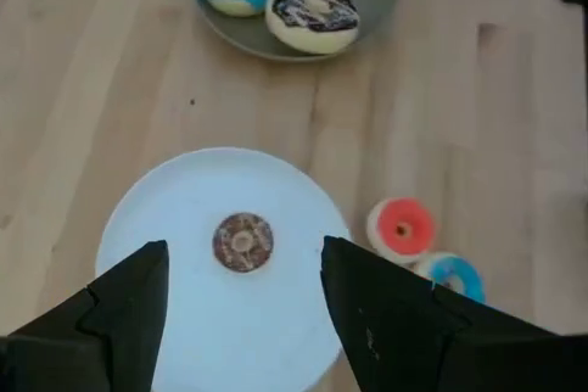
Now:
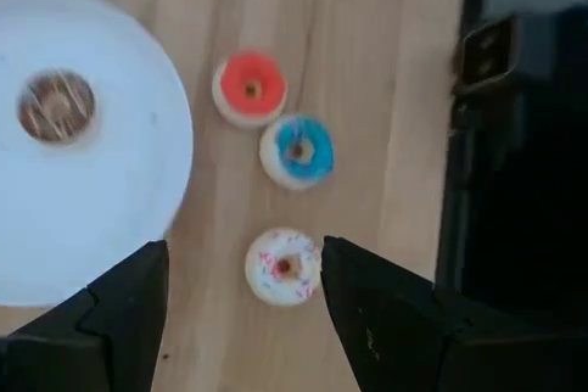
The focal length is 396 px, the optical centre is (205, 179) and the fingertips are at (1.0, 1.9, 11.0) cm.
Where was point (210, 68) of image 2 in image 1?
[362, 209]
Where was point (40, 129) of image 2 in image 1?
[230, 260]
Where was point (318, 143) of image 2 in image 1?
[467, 280]
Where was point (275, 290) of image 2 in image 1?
out of view
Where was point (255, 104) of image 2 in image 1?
[406, 243]
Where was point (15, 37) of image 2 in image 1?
[209, 185]
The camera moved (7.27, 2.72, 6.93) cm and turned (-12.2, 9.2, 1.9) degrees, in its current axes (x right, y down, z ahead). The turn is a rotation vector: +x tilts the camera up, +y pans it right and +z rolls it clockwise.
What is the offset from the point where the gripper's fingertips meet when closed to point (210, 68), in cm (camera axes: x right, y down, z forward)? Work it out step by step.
In image 1: (362, 209)
Lens distortion: small
With the camera's turn undone = (362, 209) rotated by (12.2, -9.2, -1.9) degrees = (292, 121)
Parallax in x = 292 - 210 = 82 px
Pixels from centre = 292 - 205 = 87 px
Depth = (focal length · move right - pixels from centre · move ahead) / parallax = (396 · 7.27 - 87 · 6.93) / 82 = (2878.92 - 602.91) / 82 = 2276.01 / 82 = 27.8 cm
Right of the camera = (x - centre x) · depth / focal length = (210 - 205) · 27.8 / 396 = 0.4 cm
Down from the camera = (y - centre y) · depth / focal length = (68 - 179) · 27.8 / 396 = -7.8 cm
From the fingertips = (right, down, depth) - fingertips = (0.4, -7.8, 27.8) - (1.0, 1.9, 11.0) = (-0.6, -9.7, 16.8) cm
Between the fingers? no
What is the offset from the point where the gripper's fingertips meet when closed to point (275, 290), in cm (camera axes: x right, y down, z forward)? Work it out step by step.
In image 1: out of view, so can't triangulate
Depth by eye ≈ 24.0 cm
Right of the camera = (x - centre x) · depth / focal length = (275 - 205) · 24.0 / 396 = 4.2 cm
Down from the camera = (y - centre y) · depth / focal length = (290 - 179) · 24.0 / 396 = 6.7 cm
From the fingertips = (right, down, depth) - fingertips = (4.2, 6.7, 24.0) - (1.0, 1.9, 11.0) = (3.2, 4.8, 13.0) cm
Between the fingers? no
